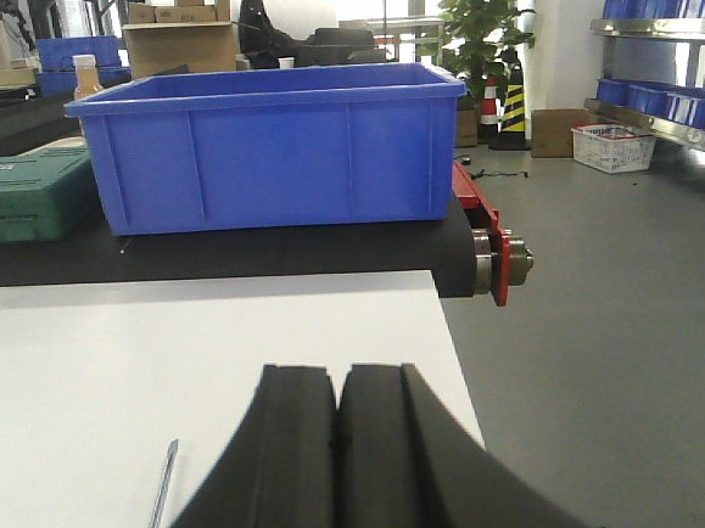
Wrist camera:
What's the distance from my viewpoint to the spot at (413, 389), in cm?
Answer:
10.6 cm.
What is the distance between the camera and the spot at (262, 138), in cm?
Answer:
72.7 cm.
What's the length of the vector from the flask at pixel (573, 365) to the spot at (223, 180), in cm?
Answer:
Not in view.
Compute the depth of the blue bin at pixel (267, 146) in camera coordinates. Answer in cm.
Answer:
73.3 cm.
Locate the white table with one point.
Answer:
(133, 365)
